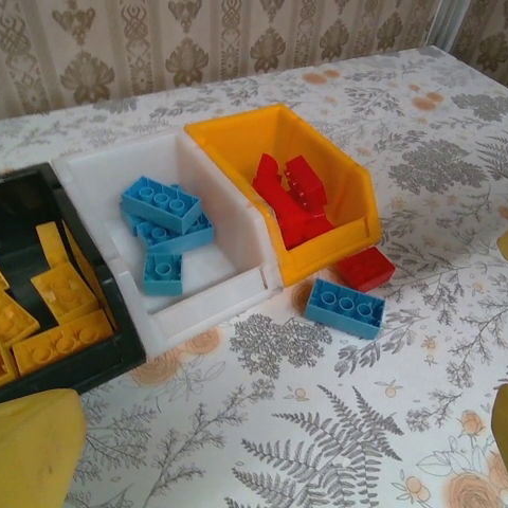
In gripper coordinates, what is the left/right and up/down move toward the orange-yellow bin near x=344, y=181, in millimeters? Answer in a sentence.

To center the orange-yellow bin near x=344, y=181 on the tool axis, the gripper moves 60 millimeters to the right and 39 millimeters down.

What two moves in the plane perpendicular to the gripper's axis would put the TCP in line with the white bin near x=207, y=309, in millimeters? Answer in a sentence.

Aligning the claw with the white bin near x=207, y=309 in the gripper's frame takes 57 millimeters to the left and 102 millimeters down.

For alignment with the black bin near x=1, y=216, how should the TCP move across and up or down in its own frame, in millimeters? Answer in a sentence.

Aligning the claw with the black bin near x=1, y=216 in the gripper's own frame takes 231 millimeters to the left and 46 millimeters down.

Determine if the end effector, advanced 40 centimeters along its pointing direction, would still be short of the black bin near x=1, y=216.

No.

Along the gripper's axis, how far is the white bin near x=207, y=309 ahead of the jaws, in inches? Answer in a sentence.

The forward offset of the white bin near x=207, y=309 from the gripper's fingertips along the tool axis is 7.6 inches.

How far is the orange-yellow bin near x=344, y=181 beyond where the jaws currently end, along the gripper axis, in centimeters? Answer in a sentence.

Along the gripper's pointing direction, the orange-yellow bin near x=344, y=181 lies ahead of the fingertips by 32.3 centimeters.

